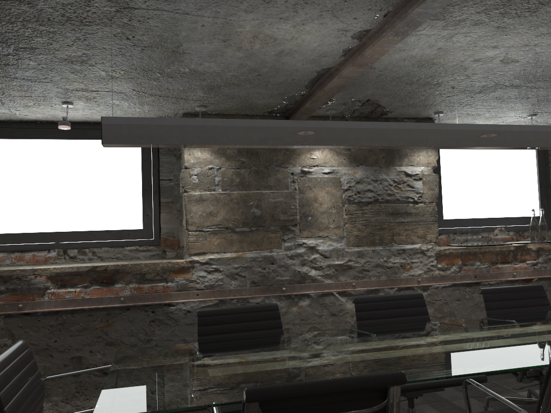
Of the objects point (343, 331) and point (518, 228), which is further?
point (518, 228)

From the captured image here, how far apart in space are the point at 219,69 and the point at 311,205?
144cm

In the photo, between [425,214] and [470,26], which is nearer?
[470,26]

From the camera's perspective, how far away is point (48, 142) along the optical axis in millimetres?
3645

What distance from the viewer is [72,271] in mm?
3243

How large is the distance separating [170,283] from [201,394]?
1836 millimetres

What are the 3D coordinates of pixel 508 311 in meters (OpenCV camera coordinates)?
(1.50, 0.68, 3.07)

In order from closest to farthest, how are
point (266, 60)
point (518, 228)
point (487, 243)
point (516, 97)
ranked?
point (266, 60) < point (516, 97) < point (487, 243) < point (518, 228)

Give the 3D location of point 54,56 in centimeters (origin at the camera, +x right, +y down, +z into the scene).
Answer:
(-109, -74, 234)

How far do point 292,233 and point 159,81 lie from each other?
1.51m

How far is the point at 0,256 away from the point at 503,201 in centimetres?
433

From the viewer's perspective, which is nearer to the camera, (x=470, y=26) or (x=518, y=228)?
(x=470, y=26)

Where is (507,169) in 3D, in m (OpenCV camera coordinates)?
(2.22, -0.35, 4.58)

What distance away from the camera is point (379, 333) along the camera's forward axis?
2462 millimetres

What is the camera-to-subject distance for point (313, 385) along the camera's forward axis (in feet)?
4.30

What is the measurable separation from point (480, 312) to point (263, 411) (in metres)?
3.17

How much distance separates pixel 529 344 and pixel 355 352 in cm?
79

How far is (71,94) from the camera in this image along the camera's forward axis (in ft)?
9.71

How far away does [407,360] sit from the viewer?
195 cm

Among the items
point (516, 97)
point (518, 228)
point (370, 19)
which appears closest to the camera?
point (370, 19)

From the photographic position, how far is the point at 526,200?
15.1ft

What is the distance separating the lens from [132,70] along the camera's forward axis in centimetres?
258

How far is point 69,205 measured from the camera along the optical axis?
3.65 meters
